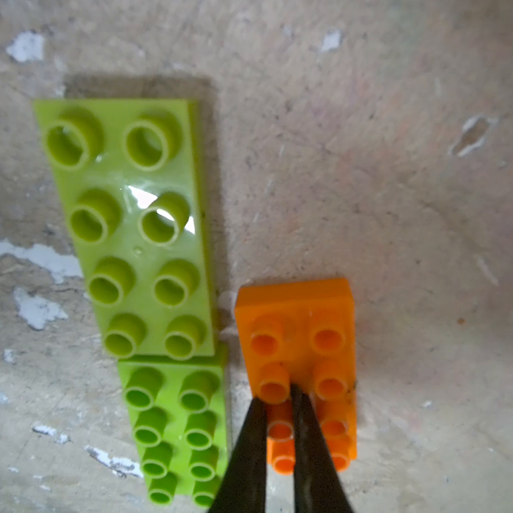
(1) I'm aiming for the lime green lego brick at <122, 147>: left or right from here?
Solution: Left
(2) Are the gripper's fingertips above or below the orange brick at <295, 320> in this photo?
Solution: Below
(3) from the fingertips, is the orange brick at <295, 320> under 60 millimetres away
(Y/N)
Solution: Y
